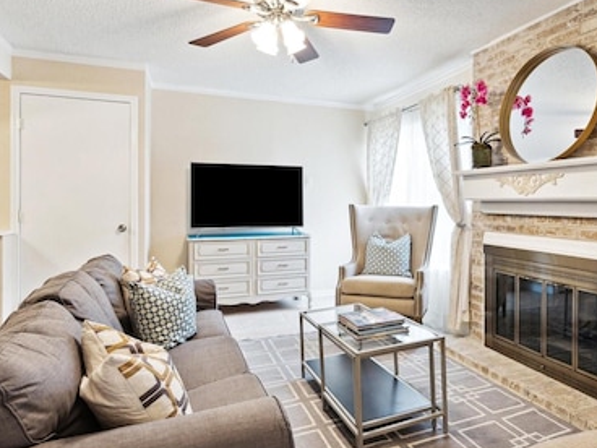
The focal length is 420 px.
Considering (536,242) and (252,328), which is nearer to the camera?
(536,242)

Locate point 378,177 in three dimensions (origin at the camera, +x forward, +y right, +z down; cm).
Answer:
(500, 99, -57)

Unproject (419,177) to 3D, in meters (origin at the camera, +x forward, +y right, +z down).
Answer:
(4.42, 1.31, -0.50)

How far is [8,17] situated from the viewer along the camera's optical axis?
2988 millimetres

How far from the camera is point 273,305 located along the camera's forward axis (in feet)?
16.3

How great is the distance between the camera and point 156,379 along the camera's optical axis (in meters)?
1.40

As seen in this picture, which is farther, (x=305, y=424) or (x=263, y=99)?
(x=263, y=99)

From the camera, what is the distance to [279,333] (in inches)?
155

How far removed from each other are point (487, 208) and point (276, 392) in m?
1.99

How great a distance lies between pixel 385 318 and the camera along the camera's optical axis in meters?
2.37

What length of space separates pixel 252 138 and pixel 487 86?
8.96ft

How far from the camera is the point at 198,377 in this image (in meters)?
2.01

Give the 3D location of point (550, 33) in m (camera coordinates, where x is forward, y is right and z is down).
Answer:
(2.60, 1.68, -1.27)

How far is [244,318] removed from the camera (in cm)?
447

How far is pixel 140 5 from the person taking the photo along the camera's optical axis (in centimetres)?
274

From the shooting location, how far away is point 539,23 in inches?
105

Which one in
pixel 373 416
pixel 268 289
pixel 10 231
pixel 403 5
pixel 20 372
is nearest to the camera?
pixel 20 372

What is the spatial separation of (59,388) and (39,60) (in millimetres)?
3451

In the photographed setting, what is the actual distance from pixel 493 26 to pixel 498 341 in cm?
230

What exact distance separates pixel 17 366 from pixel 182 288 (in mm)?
1428

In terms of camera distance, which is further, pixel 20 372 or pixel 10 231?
pixel 10 231

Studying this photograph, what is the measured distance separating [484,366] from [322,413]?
1202 millimetres

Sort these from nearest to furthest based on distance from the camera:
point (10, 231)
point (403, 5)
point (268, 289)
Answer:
point (403, 5), point (10, 231), point (268, 289)
